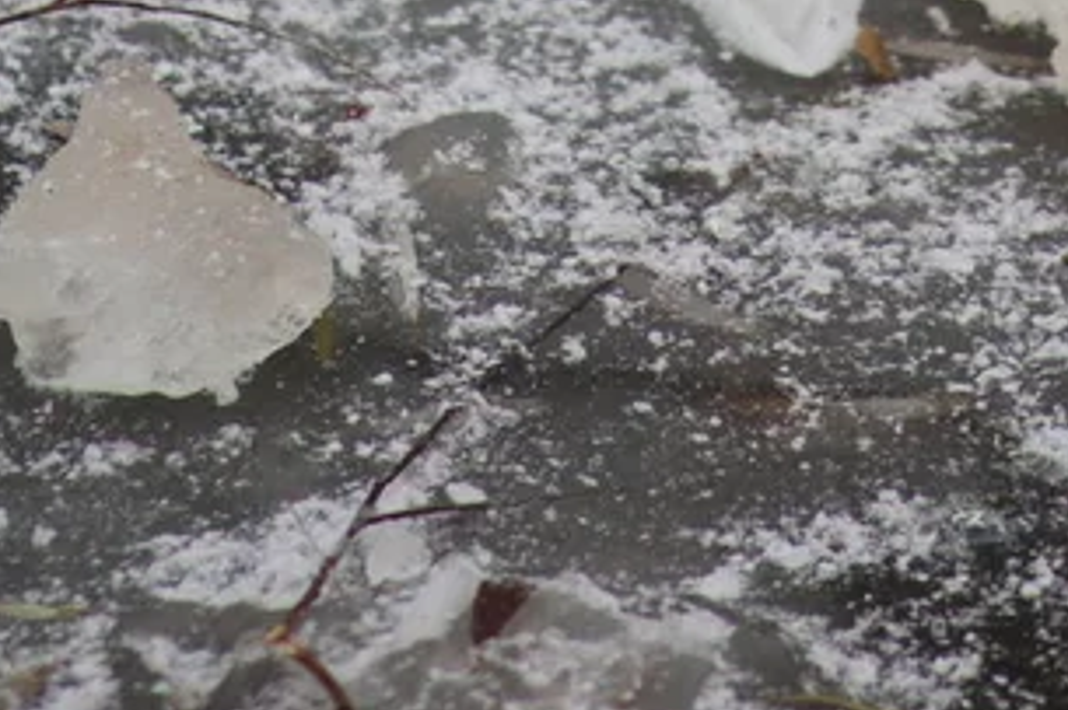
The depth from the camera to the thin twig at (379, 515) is one thousand one hundred seven millimetres.
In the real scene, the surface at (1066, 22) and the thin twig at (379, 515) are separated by three hundred thirty-five millimetres, point to point.
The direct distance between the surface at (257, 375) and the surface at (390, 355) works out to forty-six millimetres.
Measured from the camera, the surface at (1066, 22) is one thousand two hundred sixty-nine millimetres away.
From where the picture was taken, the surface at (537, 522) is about one thousand one hundred twenty-seven millimetres away.
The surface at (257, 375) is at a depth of one thousand one hundred sixty-seven millimetres.
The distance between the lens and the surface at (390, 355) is one thousand one hundred seventy-four millimetres.
